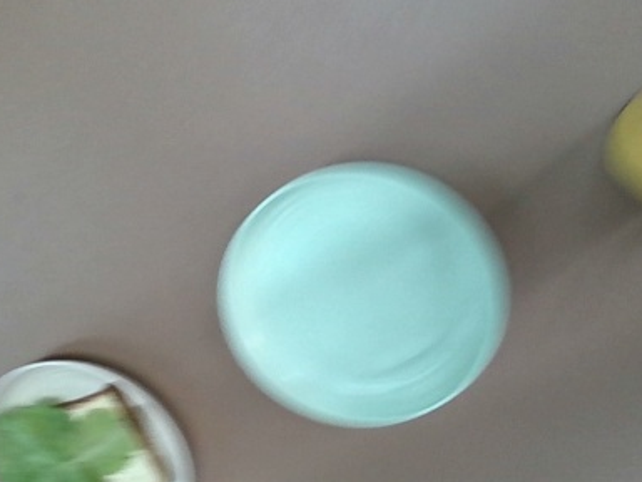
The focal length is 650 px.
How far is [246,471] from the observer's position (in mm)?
556

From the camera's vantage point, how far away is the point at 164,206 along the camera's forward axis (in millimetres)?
489

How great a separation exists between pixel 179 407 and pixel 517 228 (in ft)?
1.021

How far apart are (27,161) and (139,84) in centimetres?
11.6

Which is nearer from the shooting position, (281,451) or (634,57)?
(634,57)

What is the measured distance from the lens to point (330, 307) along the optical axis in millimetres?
487

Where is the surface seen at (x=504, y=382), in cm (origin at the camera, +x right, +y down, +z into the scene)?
(13.7, 10.7, 49.2)

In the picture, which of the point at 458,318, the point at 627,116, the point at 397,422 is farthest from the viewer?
the point at 397,422

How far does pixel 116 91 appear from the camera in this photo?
46.5cm

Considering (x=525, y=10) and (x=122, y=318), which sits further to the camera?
(x=122, y=318)

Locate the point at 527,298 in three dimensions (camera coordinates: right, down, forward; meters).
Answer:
(0.146, 0.042, 0.469)

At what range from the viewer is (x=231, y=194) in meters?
0.478

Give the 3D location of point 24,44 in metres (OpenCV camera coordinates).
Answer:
(-0.218, -0.144, 0.464)

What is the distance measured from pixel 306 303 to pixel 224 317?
6.2 centimetres

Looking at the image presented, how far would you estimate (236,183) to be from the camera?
47.4cm

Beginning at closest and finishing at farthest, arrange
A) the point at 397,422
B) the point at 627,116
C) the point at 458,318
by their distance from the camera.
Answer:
the point at 627,116 < the point at 458,318 < the point at 397,422

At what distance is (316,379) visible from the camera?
1.652ft

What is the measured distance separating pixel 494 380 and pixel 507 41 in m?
0.242

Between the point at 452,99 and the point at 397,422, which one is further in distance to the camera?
the point at 397,422

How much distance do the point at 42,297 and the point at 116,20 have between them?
23.6cm

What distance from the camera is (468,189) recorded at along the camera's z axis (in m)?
0.450

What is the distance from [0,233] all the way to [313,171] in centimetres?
26.9

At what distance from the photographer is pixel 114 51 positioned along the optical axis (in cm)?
45.6
